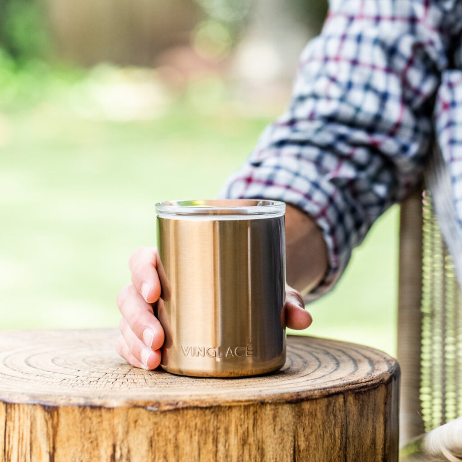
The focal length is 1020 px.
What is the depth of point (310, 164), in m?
0.895
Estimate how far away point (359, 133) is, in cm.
91.9
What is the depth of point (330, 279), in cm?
90.6
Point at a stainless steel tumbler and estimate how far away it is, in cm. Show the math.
Pixel: (222, 286)
Edges: (219, 200), (225, 376)
Size in the image = √((225 − 219)² + (376 − 200)²) = 176 px
Real size ≈ 11.2 cm
Distance from the camera = focal length × real size ÷ size in the image = 1020 × 11.2 ÷ 176 = 64.9 cm
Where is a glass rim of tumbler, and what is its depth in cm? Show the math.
Pixel: (220, 209)
Edges: (155, 210), (285, 209)
Size in the image = √((285 − 155)² + (210 − 209)²) = 130 px
Real size ≈ 8.4 cm
Distance from the camera = focal length × real size ÷ size in the image = 1020 × 8.4 ÷ 130 = 65.9 cm
